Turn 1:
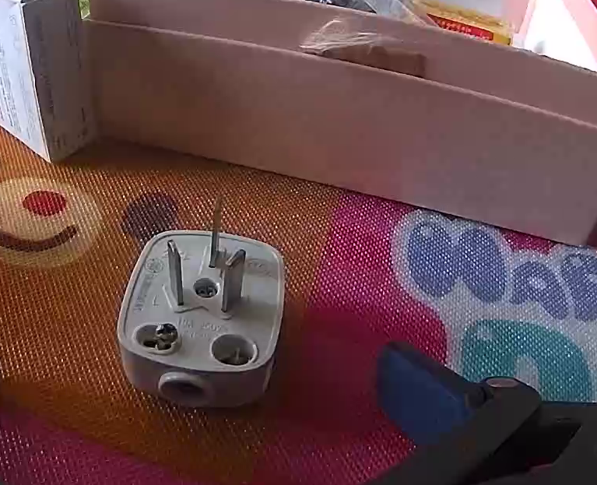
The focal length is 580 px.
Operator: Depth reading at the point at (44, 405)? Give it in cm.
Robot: 13.8 centimetres
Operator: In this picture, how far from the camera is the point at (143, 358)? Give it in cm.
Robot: 13.2 centimetres
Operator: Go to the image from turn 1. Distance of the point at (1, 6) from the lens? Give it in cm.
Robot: 16.6 centimetres
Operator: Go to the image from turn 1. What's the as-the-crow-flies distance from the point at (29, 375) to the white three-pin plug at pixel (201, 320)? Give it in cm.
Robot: 5.2 centimetres
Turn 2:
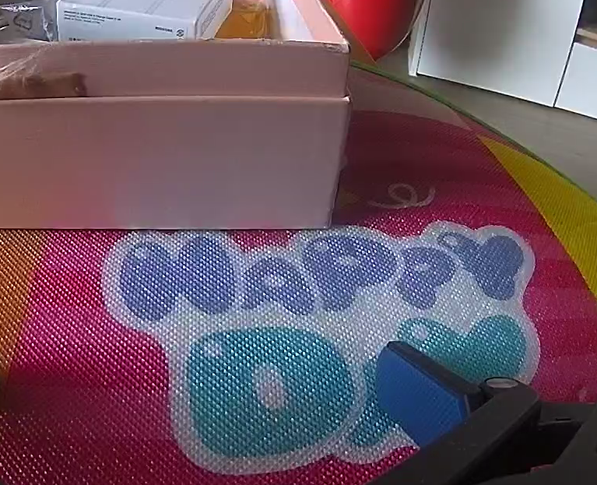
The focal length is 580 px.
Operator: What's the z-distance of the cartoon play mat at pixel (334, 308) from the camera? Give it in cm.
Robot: 17.9 centimetres
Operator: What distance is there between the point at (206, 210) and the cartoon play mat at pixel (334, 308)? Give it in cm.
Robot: 5.4 centimetres
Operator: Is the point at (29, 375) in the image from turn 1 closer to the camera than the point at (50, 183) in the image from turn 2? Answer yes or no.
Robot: Yes
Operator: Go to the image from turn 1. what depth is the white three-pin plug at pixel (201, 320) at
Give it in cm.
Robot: 14.1 centimetres
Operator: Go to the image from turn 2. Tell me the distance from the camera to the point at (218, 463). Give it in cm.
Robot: 13.5 centimetres
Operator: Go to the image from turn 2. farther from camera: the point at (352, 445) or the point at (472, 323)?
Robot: The point at (472, 323)
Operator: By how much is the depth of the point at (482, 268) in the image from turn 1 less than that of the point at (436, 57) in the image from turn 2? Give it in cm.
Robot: 138.5 centimetres
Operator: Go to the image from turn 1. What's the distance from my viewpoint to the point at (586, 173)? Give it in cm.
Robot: 18.5 centimetres
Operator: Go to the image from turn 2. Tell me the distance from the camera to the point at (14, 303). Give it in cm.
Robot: 16.2 centimetres
